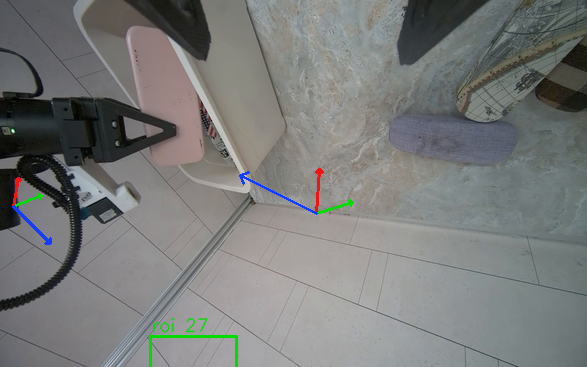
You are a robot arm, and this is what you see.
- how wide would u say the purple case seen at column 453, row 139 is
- 0.064 m
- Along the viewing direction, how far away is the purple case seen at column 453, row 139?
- 0.296 m
